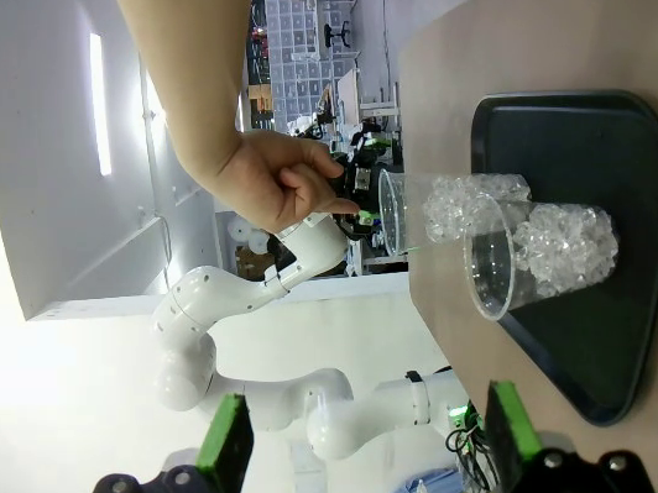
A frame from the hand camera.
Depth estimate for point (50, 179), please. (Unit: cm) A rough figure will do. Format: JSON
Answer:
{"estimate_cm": 212}
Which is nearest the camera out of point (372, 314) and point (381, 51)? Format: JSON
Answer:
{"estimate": "point (372, 314)"}
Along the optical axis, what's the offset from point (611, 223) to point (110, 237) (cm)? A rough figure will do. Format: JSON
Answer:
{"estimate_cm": 257}
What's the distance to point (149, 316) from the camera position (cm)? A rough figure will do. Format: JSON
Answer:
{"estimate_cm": 179}
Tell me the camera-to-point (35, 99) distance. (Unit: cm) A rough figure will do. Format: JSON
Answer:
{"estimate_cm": 196}
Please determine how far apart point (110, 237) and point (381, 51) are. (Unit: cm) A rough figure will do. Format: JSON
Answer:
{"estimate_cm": 343}
